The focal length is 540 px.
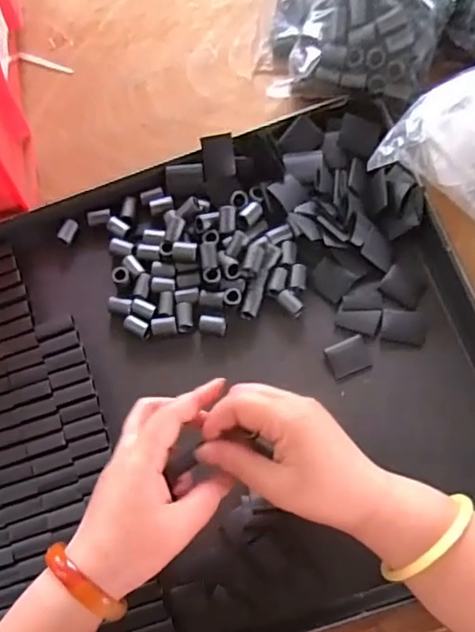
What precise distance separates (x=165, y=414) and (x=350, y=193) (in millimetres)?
247

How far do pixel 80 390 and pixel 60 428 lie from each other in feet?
0.115

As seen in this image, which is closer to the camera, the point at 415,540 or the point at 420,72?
the point at 415,540

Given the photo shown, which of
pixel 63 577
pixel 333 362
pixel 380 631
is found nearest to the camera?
pixel 63 577

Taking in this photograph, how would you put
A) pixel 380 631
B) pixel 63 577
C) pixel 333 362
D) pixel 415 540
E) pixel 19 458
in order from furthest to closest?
1. pixel 333 362
2. pixel 19 458
3. pixel 380 631
4. pixel 415 540
5. pixel 63 577

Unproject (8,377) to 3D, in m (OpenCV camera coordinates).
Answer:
(-0.187, 0.052, 0.430)

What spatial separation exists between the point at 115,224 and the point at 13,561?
291 mm

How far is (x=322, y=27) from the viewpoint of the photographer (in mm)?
525

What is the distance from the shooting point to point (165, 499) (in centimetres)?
31.3

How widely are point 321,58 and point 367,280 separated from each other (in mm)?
183

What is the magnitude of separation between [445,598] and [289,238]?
0.297 m

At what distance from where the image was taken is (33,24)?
2.024 feet

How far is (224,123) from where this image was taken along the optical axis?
56.0cm

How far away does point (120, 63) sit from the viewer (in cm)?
58.9

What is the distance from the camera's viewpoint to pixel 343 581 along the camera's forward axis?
37.4cm

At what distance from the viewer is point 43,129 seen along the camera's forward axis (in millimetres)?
548

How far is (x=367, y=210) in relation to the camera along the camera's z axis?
491mm

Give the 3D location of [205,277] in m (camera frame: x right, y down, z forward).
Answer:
(-0.028, -0.023, 0.459)

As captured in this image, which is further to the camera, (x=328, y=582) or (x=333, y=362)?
(x=333, y=362)

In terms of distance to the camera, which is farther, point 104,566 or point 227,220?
point 227,220

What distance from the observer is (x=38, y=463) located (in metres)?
0.397

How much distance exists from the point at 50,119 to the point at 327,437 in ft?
1.327

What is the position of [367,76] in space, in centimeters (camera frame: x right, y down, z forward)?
(9.8, -17.6, 51.5)
